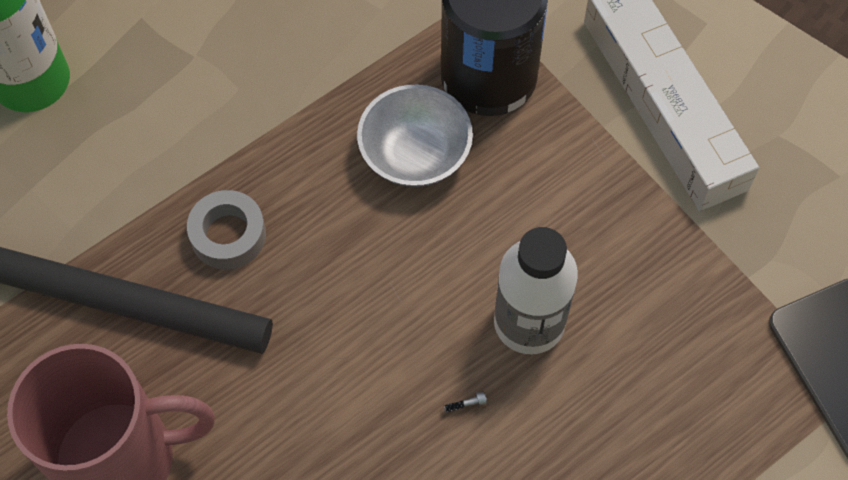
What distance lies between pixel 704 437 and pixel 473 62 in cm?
30.4

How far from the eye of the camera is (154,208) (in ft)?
3.224

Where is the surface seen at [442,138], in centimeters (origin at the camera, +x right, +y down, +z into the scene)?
(1.4, -7.6, 100.1)

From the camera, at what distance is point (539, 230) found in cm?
84.0

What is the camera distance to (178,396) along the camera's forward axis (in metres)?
0.822

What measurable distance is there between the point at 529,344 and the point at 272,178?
0.231m

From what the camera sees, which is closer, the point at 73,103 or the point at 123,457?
the point at 123,457

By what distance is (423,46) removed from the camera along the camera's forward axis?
104.1 cm

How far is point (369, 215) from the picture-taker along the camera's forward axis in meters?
0.980

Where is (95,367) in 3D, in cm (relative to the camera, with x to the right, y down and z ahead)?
(-20.7, 8.0, 84.8)

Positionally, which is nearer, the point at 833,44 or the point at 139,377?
the point at 139,377

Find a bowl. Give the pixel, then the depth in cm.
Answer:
(414, 135), 100.3 cm

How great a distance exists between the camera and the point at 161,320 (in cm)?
92.4

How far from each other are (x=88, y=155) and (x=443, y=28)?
0.282 m

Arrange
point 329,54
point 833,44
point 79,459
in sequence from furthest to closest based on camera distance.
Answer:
point 833,44, point 329,54, point 79,459

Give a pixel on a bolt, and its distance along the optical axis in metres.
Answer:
(468,402), 0.910 metres

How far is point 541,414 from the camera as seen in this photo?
91.5 centimetres

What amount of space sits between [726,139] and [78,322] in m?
0.478

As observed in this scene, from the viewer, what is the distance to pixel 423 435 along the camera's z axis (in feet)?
2.983
